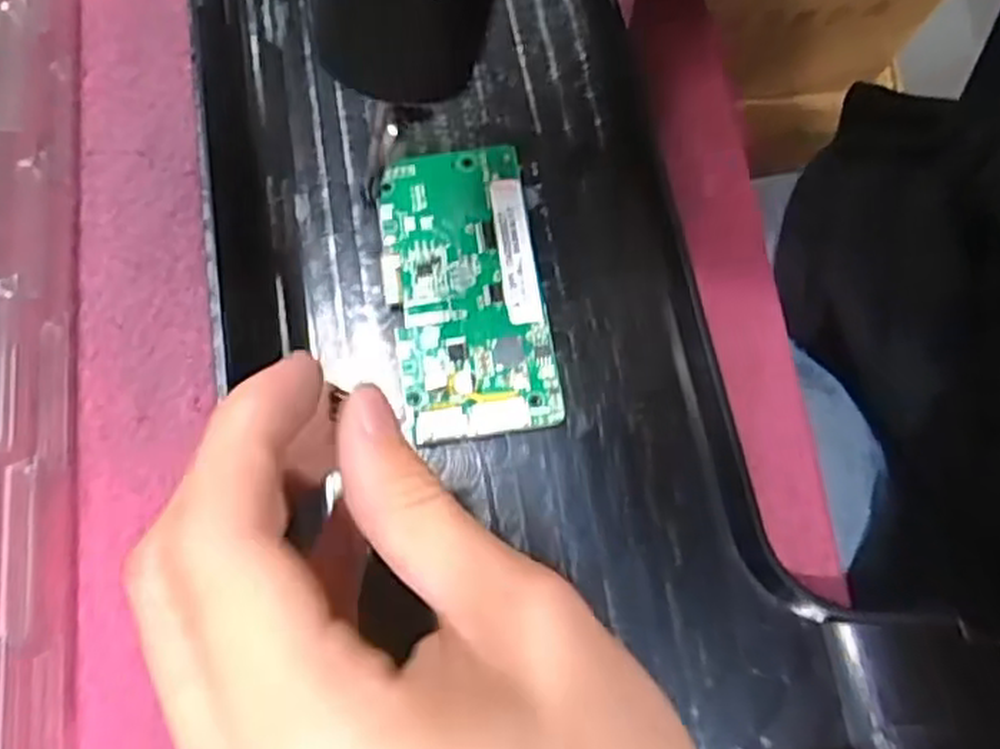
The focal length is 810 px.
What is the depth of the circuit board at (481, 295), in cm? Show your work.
Edges: (441, 152), (489, 437)
Actual span ≈ 9.3 cm
Span in pixels = √((489 - 441)² + (437 - 152)²) = 289 px
Depth = focal length × actual span / span in pixels = 810 × 9.3 / 289 = 26.1 cm
